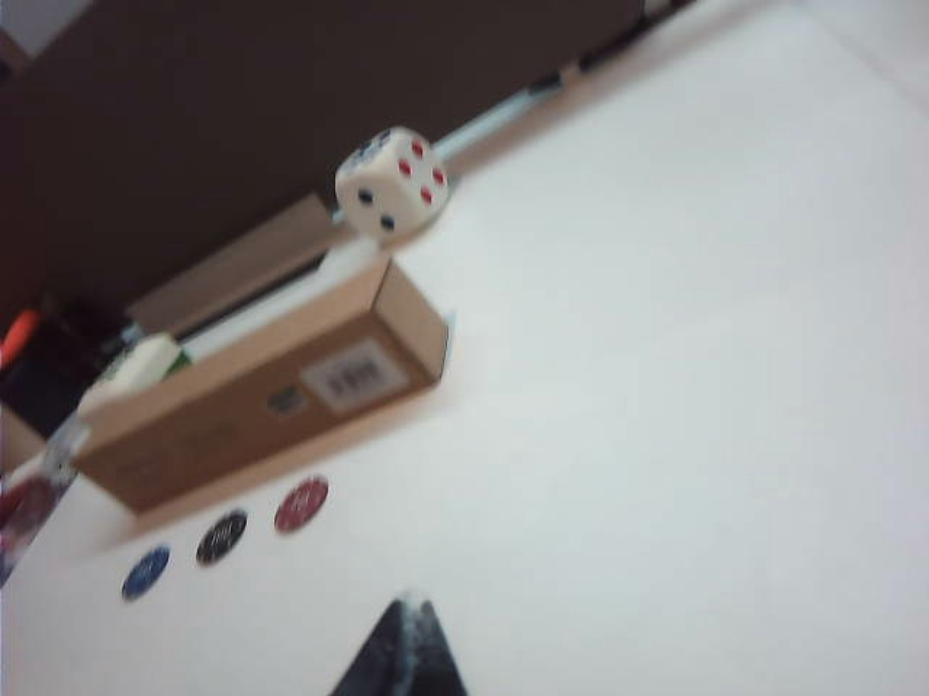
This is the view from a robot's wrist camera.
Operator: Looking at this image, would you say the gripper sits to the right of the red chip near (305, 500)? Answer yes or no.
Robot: Yes
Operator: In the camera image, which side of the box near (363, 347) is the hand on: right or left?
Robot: Right
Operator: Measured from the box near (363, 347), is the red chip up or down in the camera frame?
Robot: Down
